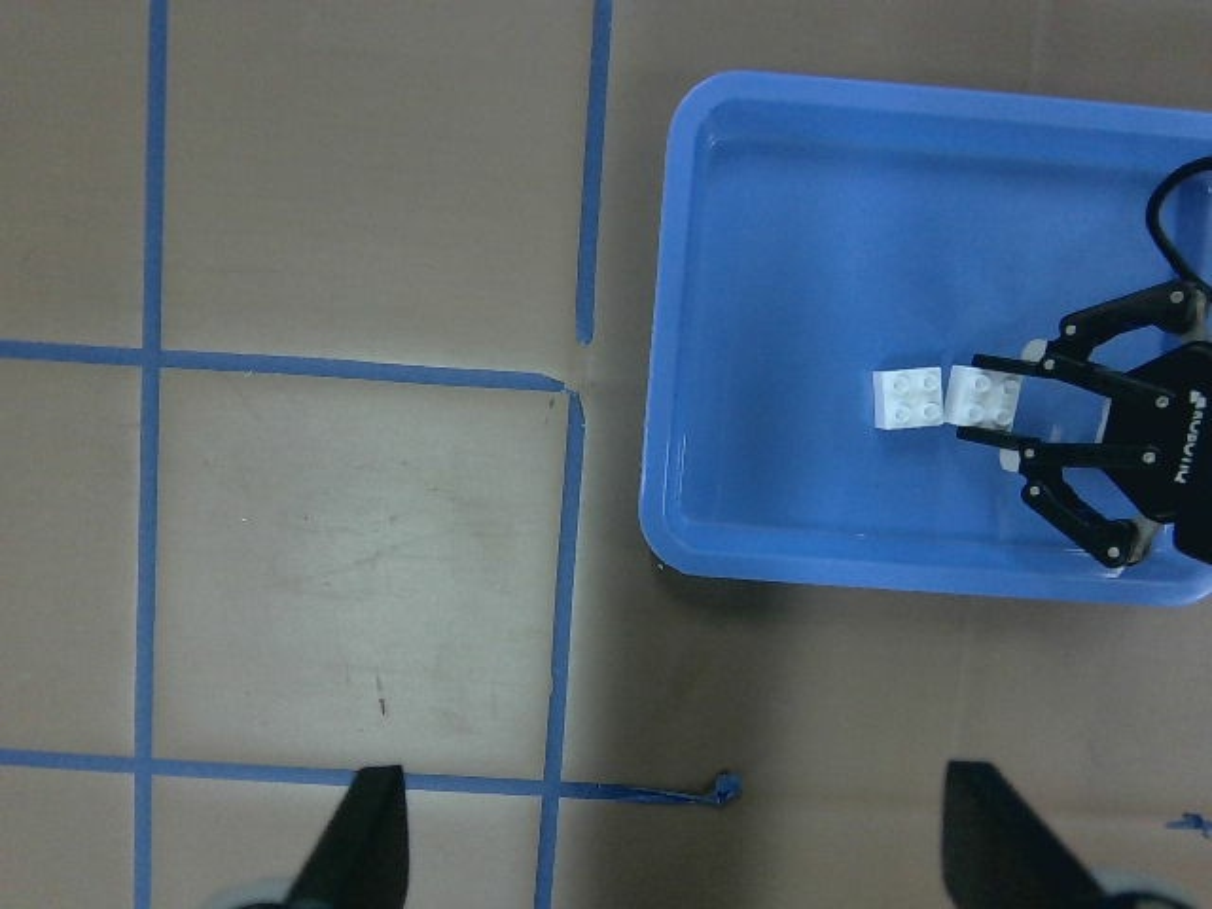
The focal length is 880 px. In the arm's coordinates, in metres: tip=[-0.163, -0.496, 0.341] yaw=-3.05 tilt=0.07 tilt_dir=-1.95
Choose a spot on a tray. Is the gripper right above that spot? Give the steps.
Tray: pixel (856, 228)
Spot straight below the gripper: (618, 528)
Error right in the image ≈ 0.136 m
Error up in the image ≈ 0.166 m
Image right, in the arm's axes = (cos(yaw), sin(yaw)) = (cos(-3.05), sin(-3.05)) = (-0.996, -0.091)
Image up, in the arm's axes = (-sin(yaw), cos(yaw)) = (0.091, -0.996)
Move = error right × image right + error up × image up = 0.136 × (-0.996, -0.091) + 0.166 × (0.091, -0.996) = (-0.120, -0.178) m
Goal = tip + move = (-0.163, -0.496) + (-0.120, -0.178) = (-0.283, -0.674) m
Distance to move = √((-0.120)² + (-0.178)²) = 0.215 m
Lined up (within 0.02 m)? 0.215 ≥ 0.02, so no
